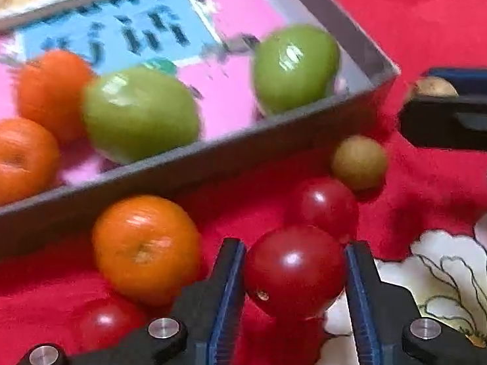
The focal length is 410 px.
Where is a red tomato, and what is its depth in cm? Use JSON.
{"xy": [294, 267], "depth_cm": 10.8}
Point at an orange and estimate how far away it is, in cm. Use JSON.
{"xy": [144, 241], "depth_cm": 12.8}
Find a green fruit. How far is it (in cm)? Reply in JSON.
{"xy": [141, 113], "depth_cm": 13.9}
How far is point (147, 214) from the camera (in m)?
0.13
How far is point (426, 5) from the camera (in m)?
0.31
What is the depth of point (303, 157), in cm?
19.4
